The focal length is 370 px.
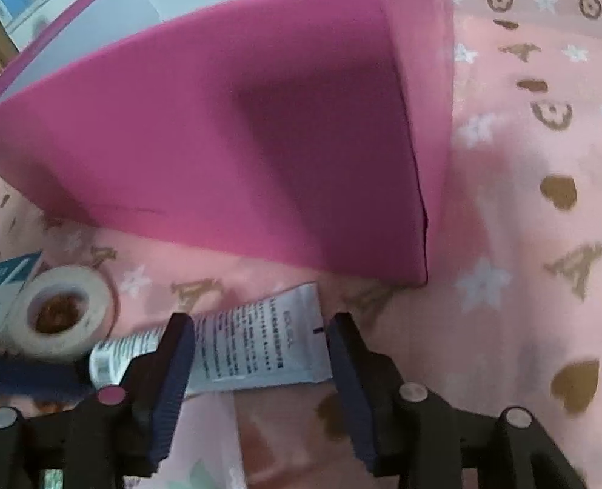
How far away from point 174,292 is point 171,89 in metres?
0.107

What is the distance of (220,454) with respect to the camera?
0.116 m

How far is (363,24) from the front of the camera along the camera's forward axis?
0.170 ft

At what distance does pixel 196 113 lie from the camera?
85mm

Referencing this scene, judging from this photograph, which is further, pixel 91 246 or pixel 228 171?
pixel 91 246

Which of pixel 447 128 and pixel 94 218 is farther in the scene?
pixel 94 218

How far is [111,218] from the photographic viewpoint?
0.187 m

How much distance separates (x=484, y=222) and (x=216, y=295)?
0.115 metres

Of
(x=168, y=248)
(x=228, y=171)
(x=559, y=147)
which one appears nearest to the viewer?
(x=228, y=171)

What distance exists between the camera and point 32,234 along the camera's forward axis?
247 mm

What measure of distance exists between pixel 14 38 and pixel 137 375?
765 mm

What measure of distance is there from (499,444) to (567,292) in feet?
0.226

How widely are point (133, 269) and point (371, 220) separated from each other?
135mm

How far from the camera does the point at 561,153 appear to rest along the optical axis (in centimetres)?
13.3

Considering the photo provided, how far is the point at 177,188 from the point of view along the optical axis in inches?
4.95

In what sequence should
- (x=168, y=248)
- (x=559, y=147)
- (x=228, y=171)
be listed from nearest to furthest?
(x=228, y=171) → (x=559, y=147) → (x=168, y=248)

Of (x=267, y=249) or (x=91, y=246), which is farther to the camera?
(x=91, y=246)

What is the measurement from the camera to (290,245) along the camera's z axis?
13.7 centimetres

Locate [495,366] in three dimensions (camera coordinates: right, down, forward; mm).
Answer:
(65, 40, 107)

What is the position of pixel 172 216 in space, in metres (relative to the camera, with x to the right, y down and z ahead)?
(-0.054, -0.012, 0.151)

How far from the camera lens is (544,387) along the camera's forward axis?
0.319ft

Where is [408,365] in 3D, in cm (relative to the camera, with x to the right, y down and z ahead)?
(3.7, 4.1, 11.9)

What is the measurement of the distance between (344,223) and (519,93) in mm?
135
